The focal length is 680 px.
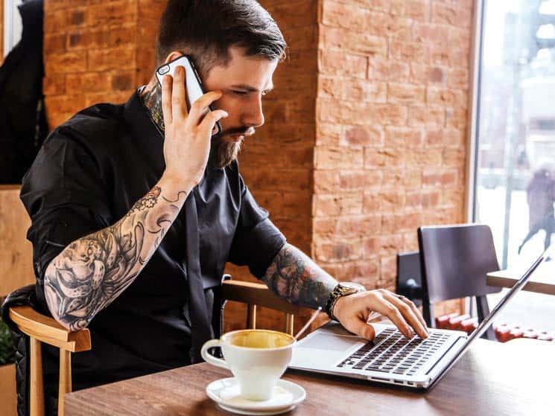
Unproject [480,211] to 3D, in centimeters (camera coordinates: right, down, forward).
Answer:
(89, 2, 297)

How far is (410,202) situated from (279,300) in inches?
52.9

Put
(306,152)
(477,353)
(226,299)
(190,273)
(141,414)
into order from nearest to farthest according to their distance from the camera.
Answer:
(141,414) < (477,353) < (190,273) < (226,299) < (306,152)

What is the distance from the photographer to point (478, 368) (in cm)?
100

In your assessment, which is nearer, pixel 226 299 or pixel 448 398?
pixel 448 398

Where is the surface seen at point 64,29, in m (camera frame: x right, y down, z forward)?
(-0.90, -0.75, 2.86)

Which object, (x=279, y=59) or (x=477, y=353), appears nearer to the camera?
(x=477, y=353)

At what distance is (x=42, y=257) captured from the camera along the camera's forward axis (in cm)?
118

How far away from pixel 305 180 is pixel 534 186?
40.9 inches

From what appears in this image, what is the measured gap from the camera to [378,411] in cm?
82

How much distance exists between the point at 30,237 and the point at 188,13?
54 cm

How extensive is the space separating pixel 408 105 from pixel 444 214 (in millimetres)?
533

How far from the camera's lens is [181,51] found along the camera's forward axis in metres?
1.36

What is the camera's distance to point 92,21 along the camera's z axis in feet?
8.92

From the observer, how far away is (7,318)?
1.26 metres

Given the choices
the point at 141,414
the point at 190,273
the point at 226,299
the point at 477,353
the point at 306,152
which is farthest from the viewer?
the point at 306,152

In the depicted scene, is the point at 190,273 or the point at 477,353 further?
the point at 190,273

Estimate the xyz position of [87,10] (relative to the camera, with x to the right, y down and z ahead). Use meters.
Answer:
(-0.77, -0.80, 2.74)

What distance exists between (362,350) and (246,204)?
0.65 metres

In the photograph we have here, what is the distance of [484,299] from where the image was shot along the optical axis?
213cm

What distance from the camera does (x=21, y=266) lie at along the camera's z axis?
2408 millimetres

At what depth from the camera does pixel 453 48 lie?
2.85 meters

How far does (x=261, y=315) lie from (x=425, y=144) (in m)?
0.96
